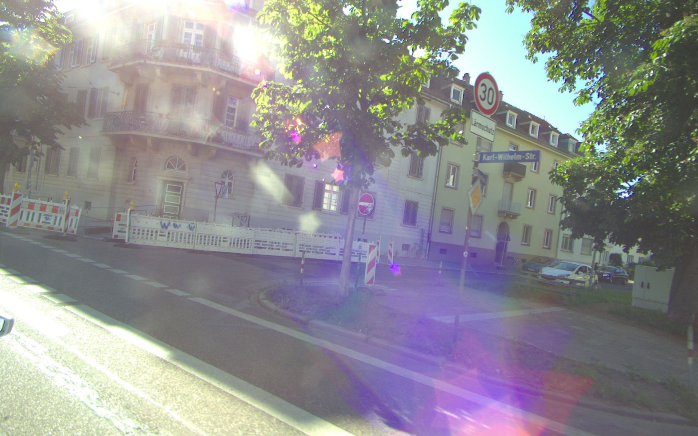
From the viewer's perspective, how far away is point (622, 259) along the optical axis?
163 ft

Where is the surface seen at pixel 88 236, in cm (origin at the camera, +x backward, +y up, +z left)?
(-1364, -32, 995)

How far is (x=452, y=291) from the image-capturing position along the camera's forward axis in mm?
11394

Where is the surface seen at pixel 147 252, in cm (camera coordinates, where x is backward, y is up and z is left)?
(-1140, -76, 644)

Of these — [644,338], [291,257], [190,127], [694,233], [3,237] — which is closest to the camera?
[644,338]

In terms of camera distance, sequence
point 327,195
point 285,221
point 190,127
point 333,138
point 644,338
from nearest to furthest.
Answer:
point 333,138 < point 644,338 < point 190,127 < point 285,221 < point 327,195

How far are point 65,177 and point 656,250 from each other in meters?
28.4

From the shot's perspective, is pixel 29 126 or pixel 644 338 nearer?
pixel 644 338

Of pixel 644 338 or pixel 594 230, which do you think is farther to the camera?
pixel 594 230

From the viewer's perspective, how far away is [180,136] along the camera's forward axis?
17812 mm

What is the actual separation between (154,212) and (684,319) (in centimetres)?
2039

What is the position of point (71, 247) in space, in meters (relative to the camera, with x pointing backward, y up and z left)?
(-10.02, -0.53, 7.79)

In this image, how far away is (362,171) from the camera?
6289 millimetres

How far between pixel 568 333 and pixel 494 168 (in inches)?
961

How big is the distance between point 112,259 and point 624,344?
1170cm

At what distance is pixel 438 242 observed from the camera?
26965mm

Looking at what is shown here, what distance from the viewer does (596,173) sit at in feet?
30.3

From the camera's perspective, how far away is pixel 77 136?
21.5 meters

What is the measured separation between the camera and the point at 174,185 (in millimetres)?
18113

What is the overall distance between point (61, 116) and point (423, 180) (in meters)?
20.5

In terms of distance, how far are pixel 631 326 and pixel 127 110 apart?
911 inches

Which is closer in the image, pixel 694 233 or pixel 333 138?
pixel 333 138

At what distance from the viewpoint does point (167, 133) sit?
17.8m
